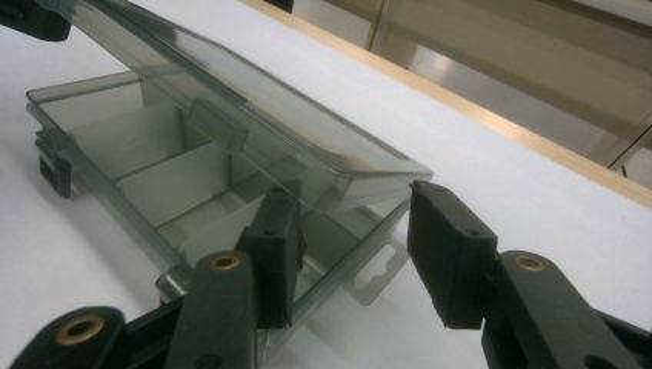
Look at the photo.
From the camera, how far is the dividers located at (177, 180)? approximately 17.9 cm
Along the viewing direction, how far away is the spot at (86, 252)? approximately 16.8 cm
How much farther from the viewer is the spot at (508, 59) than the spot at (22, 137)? approximately 121.2 cm
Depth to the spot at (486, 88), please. approximately 229.4 cm
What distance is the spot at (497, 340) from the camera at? approximately 6.8 cm
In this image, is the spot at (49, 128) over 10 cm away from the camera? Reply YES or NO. YES
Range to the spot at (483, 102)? approximately 211.8 cm
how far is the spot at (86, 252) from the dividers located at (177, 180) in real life approximately 5.7 cm
